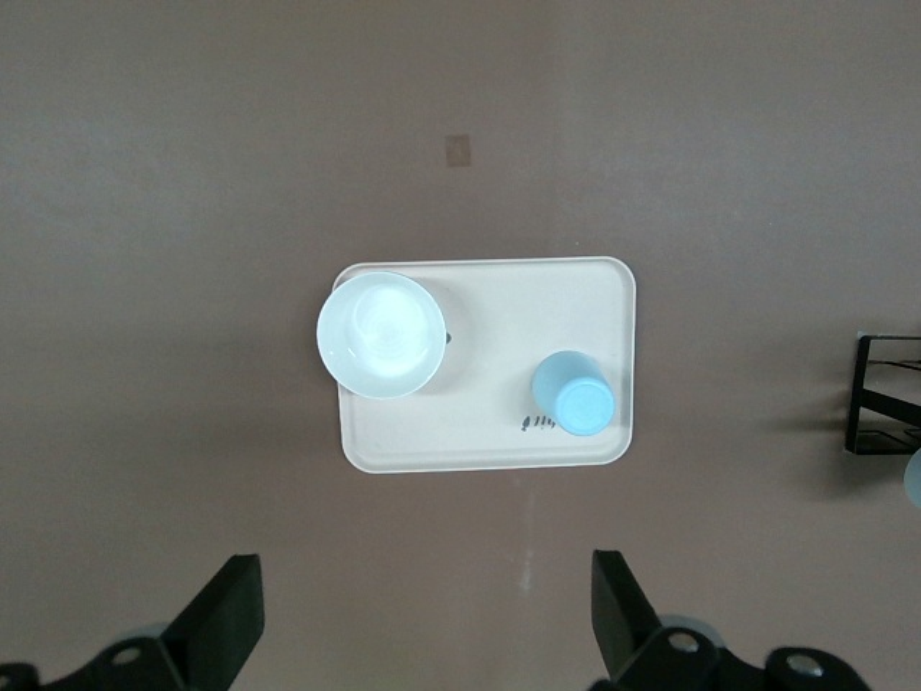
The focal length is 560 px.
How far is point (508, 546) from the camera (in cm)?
61.3
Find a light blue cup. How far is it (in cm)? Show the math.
Position in the image: (570, 389)
Edge pixels: (551, 417), (599, 369)
Size in pixels = √((599 − 551)² + (417 − 369)²) = 68 px
True size ≈ 6.4 cm
Distance = focal length × true size / size in pixels = 560 × 6.4 / 68 = 52.7 cm
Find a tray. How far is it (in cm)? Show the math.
Position in the image: (513, 310)
Edge pixels: (484, 260), (490, 469)
Size in pixels = √((490 − 484)² + (469 − 260)²) = 209 px
True size ≈ 21.9 cm
Distance = focal length × true size / size in pixels = 560 × 21.9 / 209 = 58.7 cm
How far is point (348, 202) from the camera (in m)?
0.544
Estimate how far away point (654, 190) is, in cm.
55.2
